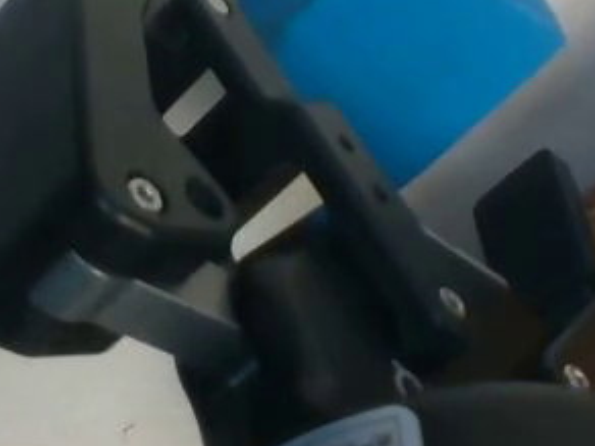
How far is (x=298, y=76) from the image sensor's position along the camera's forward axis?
0.25m

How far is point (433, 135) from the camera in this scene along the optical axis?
0.26m

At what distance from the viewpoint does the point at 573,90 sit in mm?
320

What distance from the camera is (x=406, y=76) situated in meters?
0.25

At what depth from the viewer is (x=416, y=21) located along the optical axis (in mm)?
242

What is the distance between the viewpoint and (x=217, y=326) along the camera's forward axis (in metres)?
0.14

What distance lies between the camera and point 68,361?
36.4 cm

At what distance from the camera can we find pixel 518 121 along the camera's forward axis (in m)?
0.33

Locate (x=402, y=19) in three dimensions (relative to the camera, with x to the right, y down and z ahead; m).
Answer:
(0.020, -0.039, 0.241)

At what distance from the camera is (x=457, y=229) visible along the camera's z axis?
1.130 ft
